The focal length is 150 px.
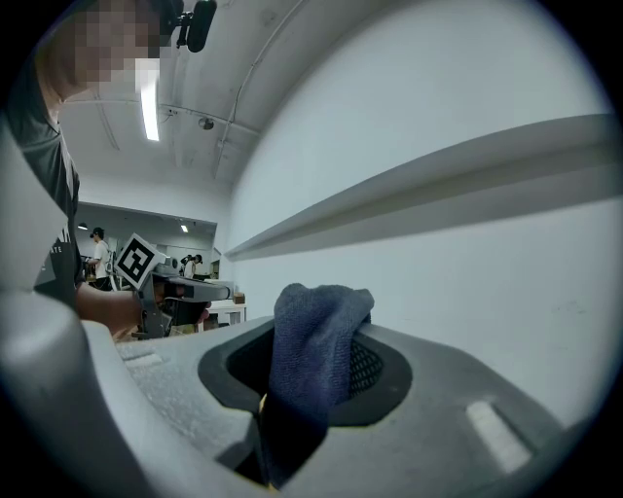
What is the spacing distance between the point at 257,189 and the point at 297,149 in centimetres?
63.9

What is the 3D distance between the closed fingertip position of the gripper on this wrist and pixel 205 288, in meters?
0.19

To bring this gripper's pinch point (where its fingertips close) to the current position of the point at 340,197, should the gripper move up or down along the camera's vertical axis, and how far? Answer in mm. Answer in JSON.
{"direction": "up", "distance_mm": 230}

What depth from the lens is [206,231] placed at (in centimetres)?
428.7

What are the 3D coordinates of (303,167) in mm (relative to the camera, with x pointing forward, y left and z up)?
(680, 28, 389)

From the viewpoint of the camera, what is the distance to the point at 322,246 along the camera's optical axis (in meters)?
0.75

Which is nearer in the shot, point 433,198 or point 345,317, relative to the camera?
point 345,317

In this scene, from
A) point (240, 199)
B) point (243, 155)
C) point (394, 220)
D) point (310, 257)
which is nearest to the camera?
point (394, 220)

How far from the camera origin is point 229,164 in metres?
2.28

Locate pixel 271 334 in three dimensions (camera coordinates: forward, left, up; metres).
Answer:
(0.088, 0.025, -0.059)

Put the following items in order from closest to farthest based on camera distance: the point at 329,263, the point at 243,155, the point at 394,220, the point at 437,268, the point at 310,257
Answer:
the point at 437,268 → the point at 394,220 → the point at 329,263 → the point at 310,257 → the point at 243,155

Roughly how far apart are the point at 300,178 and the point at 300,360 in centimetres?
73.3

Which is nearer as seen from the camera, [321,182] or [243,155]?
[321,182]

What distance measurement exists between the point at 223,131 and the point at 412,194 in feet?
8.29

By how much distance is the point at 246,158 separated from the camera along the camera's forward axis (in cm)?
205.1

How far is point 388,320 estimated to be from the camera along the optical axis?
1.450 ft

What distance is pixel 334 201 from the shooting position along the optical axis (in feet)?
1.81

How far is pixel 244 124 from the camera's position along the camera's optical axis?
1.51m

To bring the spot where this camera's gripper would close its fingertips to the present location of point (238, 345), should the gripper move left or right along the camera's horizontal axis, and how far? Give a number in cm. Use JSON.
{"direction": "left", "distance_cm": 3.0}

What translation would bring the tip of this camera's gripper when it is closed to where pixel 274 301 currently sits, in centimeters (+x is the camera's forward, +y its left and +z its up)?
(98.4, 25.8, -37.9)

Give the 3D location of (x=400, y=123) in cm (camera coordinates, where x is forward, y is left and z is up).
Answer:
(31.0, -26.7, 35.8)

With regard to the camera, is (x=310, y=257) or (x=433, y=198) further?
(x=310, y=257)

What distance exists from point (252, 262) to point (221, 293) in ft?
4.76

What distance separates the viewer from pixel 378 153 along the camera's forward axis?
369mm

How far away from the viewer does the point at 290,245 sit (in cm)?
99.1

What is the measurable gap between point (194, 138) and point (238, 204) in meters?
1.43

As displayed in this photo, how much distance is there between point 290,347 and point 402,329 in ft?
1.63
